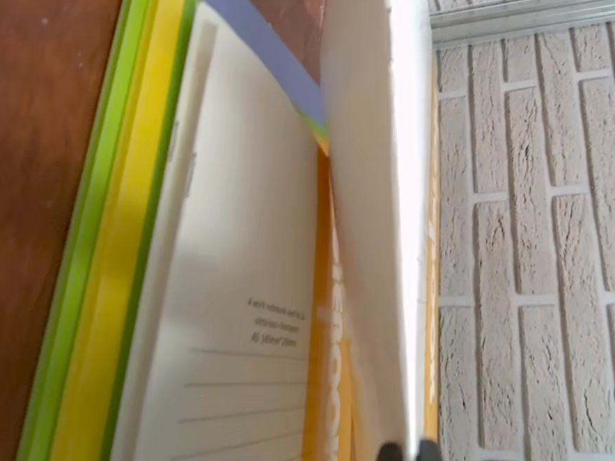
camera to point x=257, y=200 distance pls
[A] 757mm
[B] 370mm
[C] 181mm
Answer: C
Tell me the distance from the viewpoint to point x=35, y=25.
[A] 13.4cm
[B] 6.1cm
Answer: A
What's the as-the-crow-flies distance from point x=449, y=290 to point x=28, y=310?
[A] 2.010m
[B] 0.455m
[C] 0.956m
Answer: B
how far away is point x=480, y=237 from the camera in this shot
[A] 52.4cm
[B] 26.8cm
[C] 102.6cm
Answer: A
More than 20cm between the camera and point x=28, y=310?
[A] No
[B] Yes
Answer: A
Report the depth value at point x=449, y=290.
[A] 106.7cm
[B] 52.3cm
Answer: B
